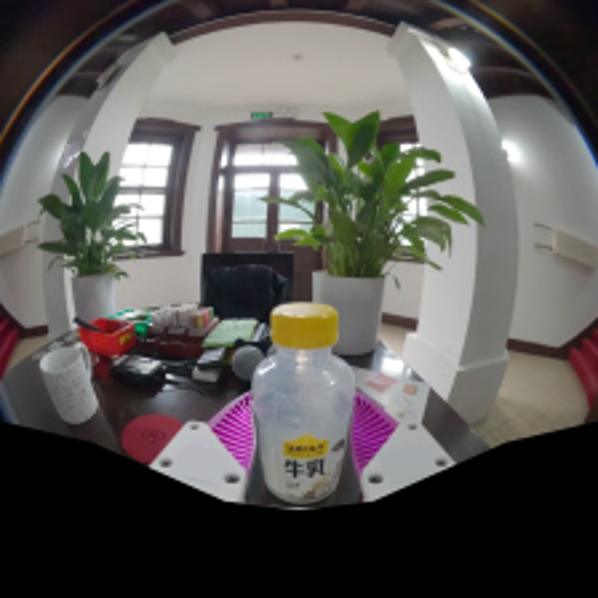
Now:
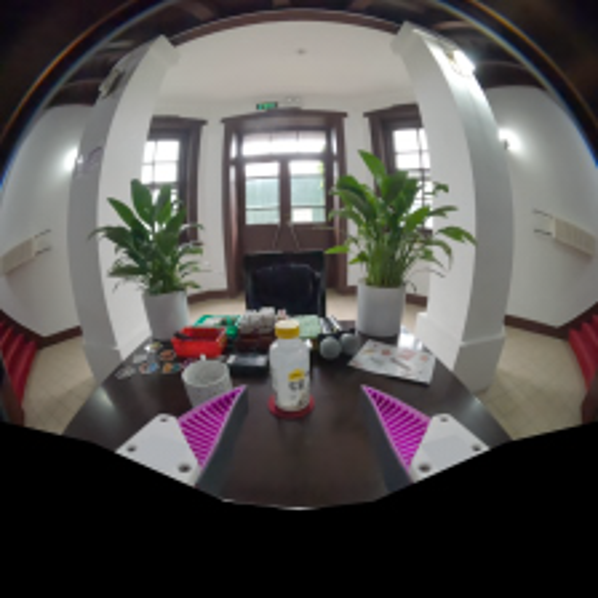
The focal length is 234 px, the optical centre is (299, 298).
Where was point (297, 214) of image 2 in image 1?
[284, 229]
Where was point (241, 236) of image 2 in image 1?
[225, 248]
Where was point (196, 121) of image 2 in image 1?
[190, 127]
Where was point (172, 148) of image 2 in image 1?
[164, 153]
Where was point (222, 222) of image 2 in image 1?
[208, 234]
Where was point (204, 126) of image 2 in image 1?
[197, 132]
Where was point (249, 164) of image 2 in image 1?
[239, 174]
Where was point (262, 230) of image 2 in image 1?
[248, 244]
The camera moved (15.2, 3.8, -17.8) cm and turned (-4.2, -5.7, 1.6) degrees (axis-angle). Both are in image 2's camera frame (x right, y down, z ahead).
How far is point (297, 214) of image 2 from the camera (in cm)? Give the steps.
Match in image 1: (284, 229)
Lens distortion: small
Corrected for the turn = (284, 229) rotated by (4.2, 5.7, -1.6) degrees = (305, 210)
Shift in x = 305 - 297 = 8 px, too small to triangulate
Depth by eye ~ 422.8 cm
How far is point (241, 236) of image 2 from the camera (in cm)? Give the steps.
Match in image 1: (225, 248)
Lens distortion: small
Corrected for the turn = (225, 248) rotated by (4.2, 5.7, -1.6) degrees = (247, 233)
Shift in x = 247 - 241 = 6 px, too small to triangulate
Depth by eye ~ 429.0 cm
